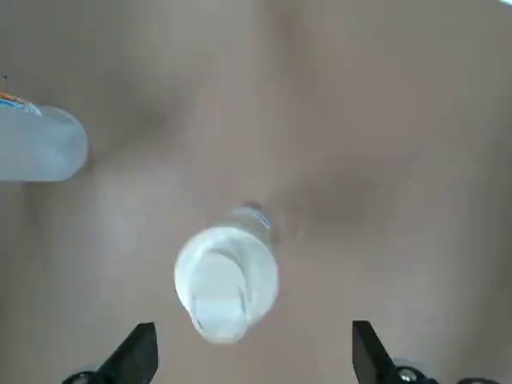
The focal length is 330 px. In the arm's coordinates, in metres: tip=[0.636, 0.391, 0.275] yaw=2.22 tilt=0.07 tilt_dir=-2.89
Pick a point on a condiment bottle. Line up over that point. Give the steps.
Condiment bottle: at (227, 278)
Where the gripper would land: (261, 277)
Offset right in the image ≈ -0.022 m
Offset up in the image ≈ 0.004 m
Image right, in the arm's axes = (cos(yaw), sin(yaw)) = (cos(2.22), sin(2.22)) = (-0.605, 0.797)
Image up, in the arm's axes = (-sin(yaw), cos(yaw)) = (-0.797, -0.605)
Move = offset right × image right + offset up × image up = -0.022 × (-0.605, 0.797) + 0.004 × (-0.797, -0.605) = (0.010, -0.020) m
Target = tip + move = (0.636, 0.391) + (0.010, -0.020) = (0.646, 0.371) m
Length of the move = √(0.010² + (-0.020)²) = 0.022 m
Lined up to begin with (within 0.02 m)? 0.022 ≥ 0.02, so no
